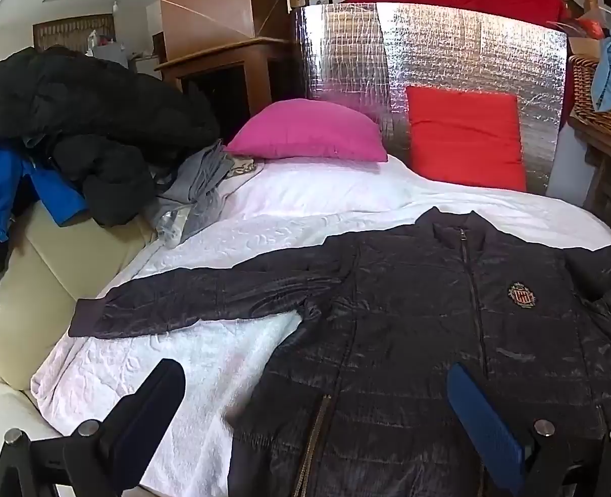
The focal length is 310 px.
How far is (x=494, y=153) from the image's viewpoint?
2.701ft

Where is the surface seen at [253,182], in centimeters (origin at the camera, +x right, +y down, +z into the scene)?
(-13.3, -17.0, 77.5)

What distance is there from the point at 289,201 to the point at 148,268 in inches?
14.01

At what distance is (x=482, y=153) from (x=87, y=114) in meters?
1.06

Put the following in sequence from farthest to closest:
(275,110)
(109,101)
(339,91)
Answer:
1. (339,91)
2. (275,110)
3. (109,101)

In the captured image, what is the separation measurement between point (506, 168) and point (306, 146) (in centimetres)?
63.5

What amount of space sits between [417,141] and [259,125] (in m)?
0.49

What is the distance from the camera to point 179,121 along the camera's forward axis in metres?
0.70

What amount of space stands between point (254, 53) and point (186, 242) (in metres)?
0.68

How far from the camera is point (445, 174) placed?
0.85 metres

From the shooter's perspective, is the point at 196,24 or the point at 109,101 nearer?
the point at 109,101

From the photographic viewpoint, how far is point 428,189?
0.74 m

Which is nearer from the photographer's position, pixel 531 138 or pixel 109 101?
pixel 109 101

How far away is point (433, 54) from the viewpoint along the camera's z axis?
85.1 centimetres

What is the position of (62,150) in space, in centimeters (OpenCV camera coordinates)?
(-49.9, -21.1, 47.0)

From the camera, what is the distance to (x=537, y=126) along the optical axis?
82.8 centimetres

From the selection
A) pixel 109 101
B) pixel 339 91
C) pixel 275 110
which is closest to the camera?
pixel 109 101

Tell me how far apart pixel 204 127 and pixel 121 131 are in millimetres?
257

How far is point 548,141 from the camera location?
0.83m

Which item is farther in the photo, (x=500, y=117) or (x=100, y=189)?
(x=500, y=117)

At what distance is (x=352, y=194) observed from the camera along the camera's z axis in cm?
72.3

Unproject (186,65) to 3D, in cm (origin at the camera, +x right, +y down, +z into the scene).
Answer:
(-42.8, -66.0, 91.6)

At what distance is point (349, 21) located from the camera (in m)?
0.87
